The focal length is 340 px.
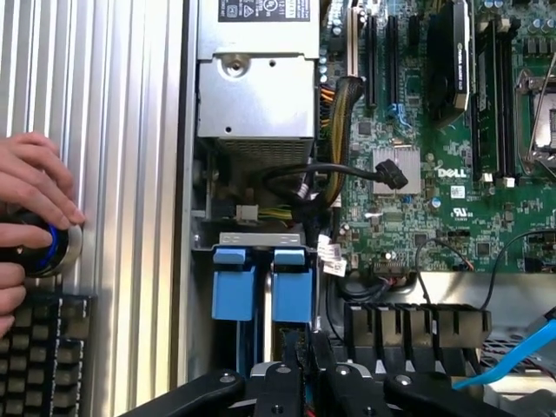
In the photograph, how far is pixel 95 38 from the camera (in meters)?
0.372

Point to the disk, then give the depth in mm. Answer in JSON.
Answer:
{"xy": [292, 291], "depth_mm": 186}

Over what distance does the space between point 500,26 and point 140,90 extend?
1.185 feet

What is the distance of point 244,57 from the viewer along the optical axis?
0.186 meters

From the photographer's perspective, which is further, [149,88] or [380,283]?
[149,88]

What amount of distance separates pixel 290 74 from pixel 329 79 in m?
0.162

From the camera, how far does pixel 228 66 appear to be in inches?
7.34

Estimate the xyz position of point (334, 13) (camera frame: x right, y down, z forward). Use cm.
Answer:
(5.6, -19.7, 33.5)

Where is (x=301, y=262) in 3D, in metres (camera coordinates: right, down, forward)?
(0.013, 0.027, 0.183)

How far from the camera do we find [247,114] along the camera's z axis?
0.184m

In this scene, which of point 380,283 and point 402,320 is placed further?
point 380,283

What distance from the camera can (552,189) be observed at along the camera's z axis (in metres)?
0.321

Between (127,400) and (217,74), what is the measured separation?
330 millimetres

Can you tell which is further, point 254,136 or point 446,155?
point 446,155

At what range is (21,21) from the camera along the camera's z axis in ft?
1.228

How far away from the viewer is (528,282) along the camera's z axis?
0.327 meters

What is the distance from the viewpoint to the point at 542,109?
323 millimetres

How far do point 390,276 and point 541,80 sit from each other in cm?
23.8
